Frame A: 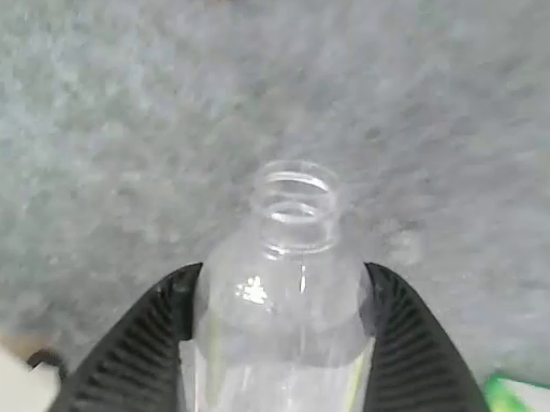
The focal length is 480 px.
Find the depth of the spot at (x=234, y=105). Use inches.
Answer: 9 inches.
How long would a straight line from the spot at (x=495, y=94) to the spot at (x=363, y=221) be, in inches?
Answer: 4 inches.
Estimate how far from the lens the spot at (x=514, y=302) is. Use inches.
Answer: 11 inches.
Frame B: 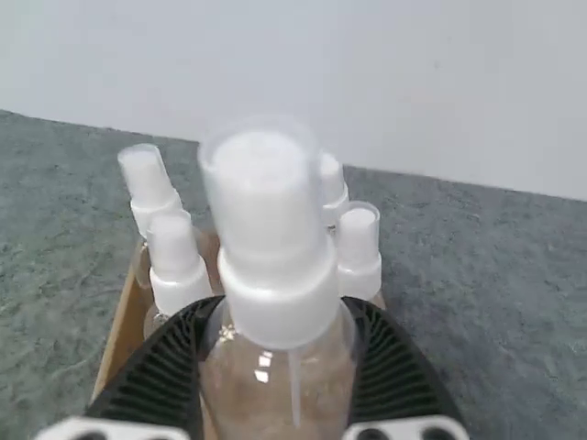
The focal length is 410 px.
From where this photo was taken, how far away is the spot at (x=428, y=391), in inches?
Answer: 3 inches.
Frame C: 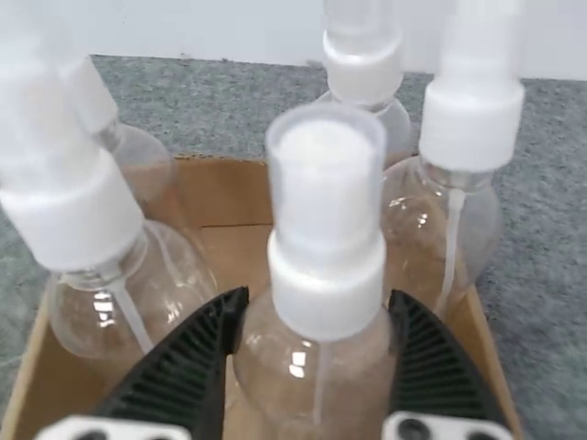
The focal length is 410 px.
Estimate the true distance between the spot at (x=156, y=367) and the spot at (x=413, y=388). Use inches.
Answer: 2 inches.
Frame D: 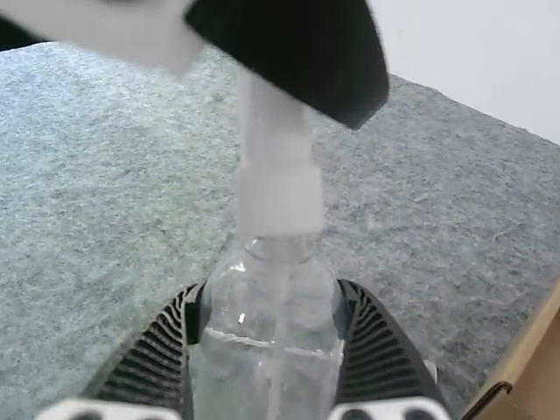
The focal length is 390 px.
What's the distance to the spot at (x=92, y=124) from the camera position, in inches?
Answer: 13 inches.
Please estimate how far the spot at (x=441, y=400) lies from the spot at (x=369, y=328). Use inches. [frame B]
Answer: 1 inch.
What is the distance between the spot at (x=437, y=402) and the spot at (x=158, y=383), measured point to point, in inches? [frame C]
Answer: 2 inches.
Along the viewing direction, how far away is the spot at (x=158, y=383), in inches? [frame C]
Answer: 3 inches.
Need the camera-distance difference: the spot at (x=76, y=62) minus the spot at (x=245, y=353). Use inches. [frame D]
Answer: 11 inches.
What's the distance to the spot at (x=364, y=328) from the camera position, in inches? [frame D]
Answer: 4 inches.
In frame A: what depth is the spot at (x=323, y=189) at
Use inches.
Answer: 10 inches.
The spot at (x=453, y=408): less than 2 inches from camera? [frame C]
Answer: No.
